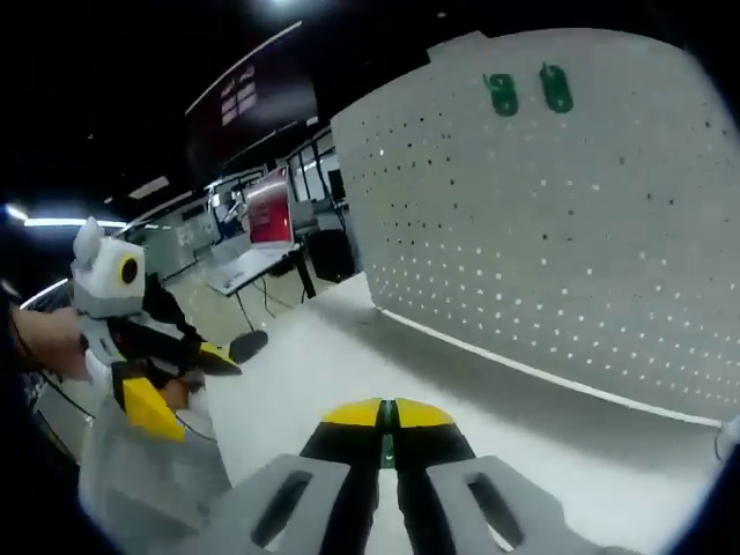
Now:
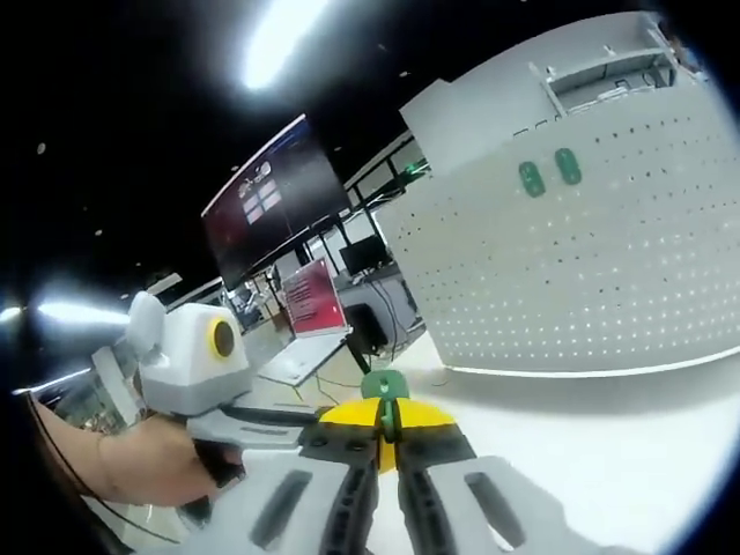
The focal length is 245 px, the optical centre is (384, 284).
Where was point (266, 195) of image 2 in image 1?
[244, 98]
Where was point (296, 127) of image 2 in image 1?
[288, 34]
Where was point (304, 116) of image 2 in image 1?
[301, 23]
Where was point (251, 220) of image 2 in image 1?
[225, 121]
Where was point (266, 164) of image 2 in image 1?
[251, 67]
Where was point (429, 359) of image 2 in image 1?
[364, 293]
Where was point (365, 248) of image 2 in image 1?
hidden
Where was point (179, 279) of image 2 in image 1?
[166, 183]
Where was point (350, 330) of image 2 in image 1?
[296, 247]
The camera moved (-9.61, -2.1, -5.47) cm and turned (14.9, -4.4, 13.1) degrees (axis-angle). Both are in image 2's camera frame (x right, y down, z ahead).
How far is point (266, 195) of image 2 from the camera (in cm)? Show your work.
Match in image 1: (244, 98)
Lens distortion: too large to triangulate
Estimated depth ≈ 66.3 cm
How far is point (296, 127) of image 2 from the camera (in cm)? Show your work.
Match in image 1: (288, 34)
Lens distortion: too large to triangulate
Estimated depth ≈ 57.9 cm
